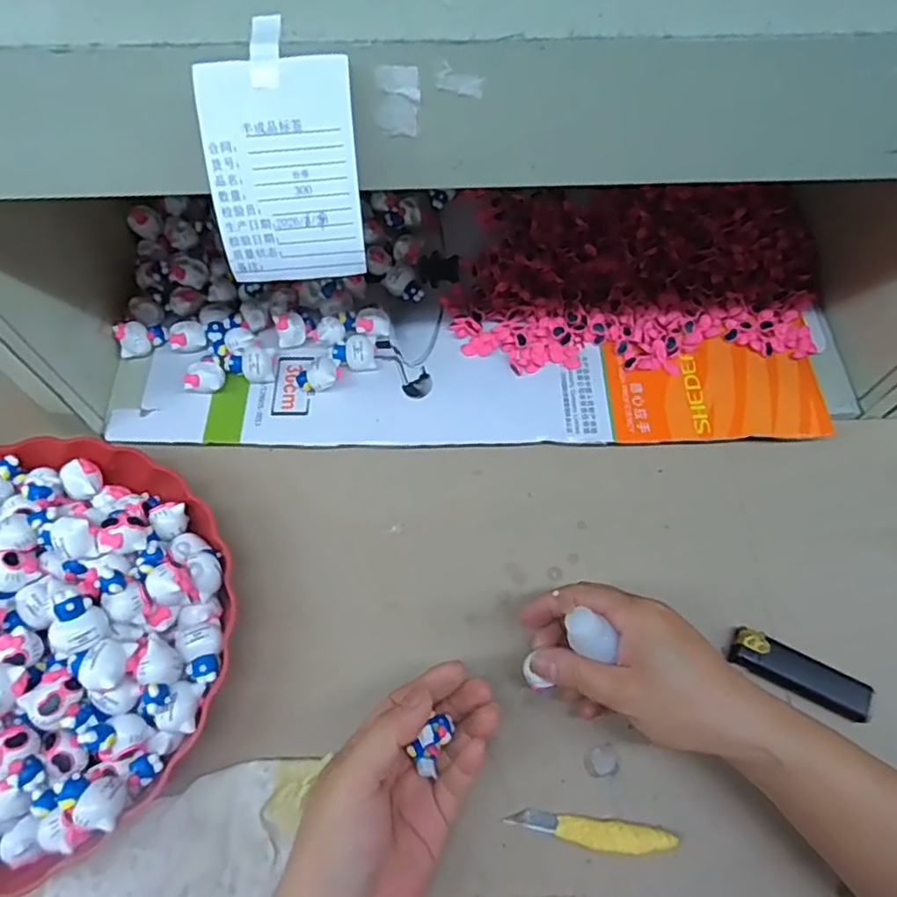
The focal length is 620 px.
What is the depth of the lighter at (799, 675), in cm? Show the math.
Opposite edges: (730, 639), (870, 709)
True span across the view ~ 9.5 cm
Span in pixels = sqrt((870 - 730)**2 + (709 - 639)**2) = 157 px
Distance = focal length * true span / span in pixels = 620 * 9.5 / 157 = 37.5 cm
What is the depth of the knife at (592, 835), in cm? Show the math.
Opposite edges: (504, 821), (679, 843)
True span across the view ~ 9.6 cm
Span in pixels = sqrt((679 - 504)**2 + (843 - 821)**2) = 176 px
Distance = focal length * true span / span in pixels = 620 * 9.6 / 176 = 33.8 cm
